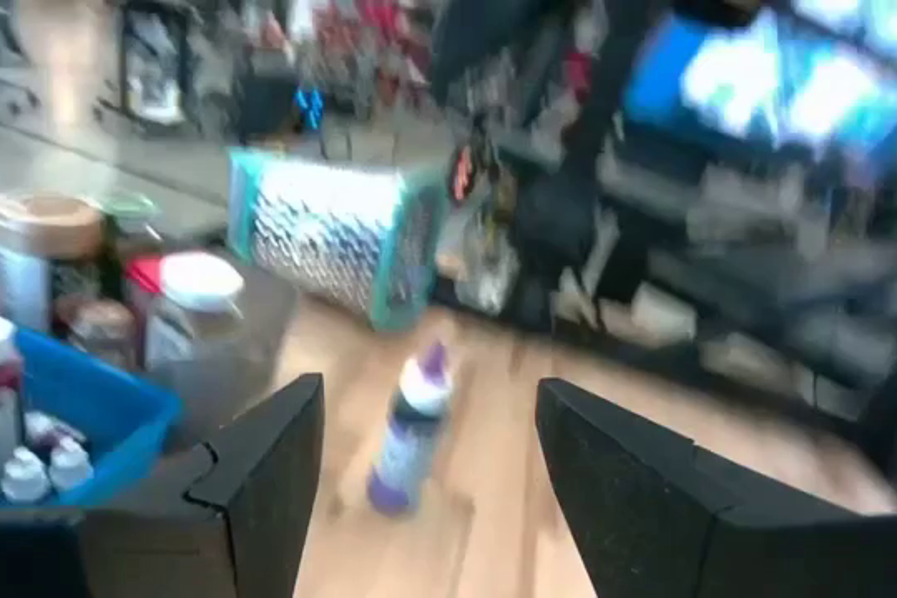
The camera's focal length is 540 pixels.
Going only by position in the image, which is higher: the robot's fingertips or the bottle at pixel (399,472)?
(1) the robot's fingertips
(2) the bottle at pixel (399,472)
(1)
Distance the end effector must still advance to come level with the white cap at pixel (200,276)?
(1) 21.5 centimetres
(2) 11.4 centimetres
(1)
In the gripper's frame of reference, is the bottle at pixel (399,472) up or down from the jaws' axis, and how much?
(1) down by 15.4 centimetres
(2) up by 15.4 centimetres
(1)
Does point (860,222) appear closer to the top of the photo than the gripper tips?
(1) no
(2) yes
(2)
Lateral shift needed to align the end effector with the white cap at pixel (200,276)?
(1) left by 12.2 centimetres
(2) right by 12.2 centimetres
(1)
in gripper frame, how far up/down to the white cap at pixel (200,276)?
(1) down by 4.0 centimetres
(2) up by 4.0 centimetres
(1)
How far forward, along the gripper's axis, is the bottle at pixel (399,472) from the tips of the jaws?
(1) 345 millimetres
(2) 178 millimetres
(2)
